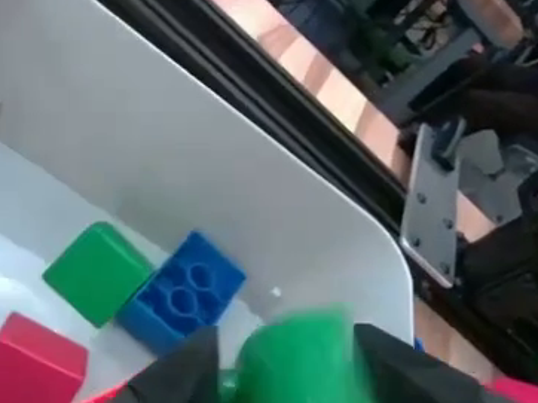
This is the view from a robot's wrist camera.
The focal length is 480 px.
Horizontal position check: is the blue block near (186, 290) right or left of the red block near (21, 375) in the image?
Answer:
Right.
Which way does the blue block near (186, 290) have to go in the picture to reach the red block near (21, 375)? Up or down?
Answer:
Down.
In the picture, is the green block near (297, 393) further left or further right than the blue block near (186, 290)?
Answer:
Right.
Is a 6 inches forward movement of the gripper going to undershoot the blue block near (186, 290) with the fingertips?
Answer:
No.
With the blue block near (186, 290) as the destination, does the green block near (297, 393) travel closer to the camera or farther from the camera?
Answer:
Farther.
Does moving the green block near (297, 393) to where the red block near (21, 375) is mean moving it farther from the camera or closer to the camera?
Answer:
Farther.
